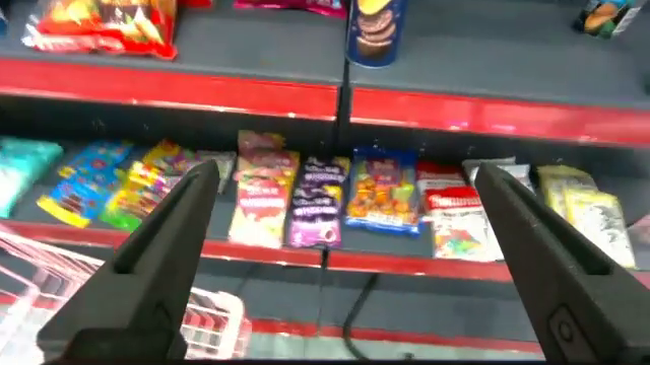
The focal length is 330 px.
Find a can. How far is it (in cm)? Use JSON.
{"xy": [376, 25], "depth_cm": 36.7}
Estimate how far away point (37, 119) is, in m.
0.83
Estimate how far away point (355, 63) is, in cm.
41.1
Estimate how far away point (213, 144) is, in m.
0.87
